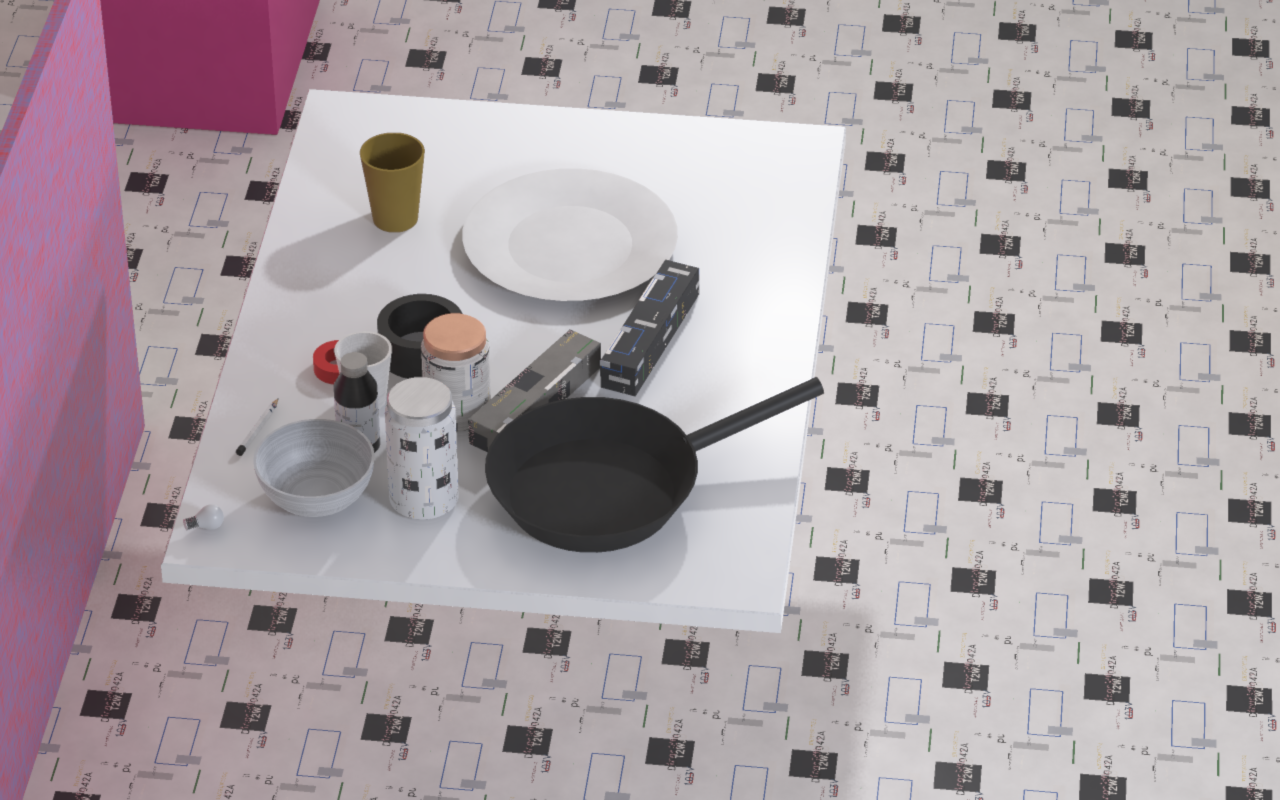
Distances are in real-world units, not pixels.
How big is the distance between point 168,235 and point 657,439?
1518 millimetres

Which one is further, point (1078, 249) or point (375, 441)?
point (1078, 249)

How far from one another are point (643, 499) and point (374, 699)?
761 millimetres

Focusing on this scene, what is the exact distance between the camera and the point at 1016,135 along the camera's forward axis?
603.9 centimetres

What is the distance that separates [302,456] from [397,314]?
0.255 metres

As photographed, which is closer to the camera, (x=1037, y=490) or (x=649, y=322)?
(x=649, y=322)

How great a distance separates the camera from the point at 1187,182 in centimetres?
594.9

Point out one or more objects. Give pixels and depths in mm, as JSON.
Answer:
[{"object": "bowl", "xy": [314, 466], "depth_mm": 4522}]

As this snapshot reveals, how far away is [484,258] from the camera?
4806 mm

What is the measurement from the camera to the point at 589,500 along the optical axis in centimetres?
448.8

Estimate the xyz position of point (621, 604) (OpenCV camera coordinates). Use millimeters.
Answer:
(-20, 225, 4369)

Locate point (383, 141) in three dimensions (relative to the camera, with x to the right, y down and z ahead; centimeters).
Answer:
(-31.3, -31.5, 485.5)

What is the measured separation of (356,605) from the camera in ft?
17.207

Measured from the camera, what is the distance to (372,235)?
4865 millimetres

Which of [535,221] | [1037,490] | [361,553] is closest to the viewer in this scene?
[361,553]

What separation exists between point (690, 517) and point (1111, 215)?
63.23 inches

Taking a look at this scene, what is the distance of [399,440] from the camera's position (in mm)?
4393

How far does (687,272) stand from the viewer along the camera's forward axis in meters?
4.741
